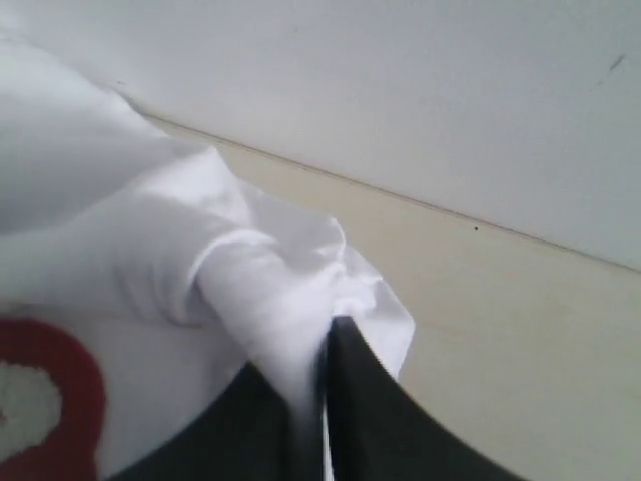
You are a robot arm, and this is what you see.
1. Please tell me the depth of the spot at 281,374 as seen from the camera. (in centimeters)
Somewhere near 8.8 centimeters.
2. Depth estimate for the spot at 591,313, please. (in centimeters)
Estimated at 21.0 centimeters.
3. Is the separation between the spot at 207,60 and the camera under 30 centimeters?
yes
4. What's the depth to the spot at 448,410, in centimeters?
Estimated at 18.7 centimeters.
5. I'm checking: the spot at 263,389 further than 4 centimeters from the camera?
yes
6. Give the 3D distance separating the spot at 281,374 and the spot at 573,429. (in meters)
Around 0.153 meters, point to point.
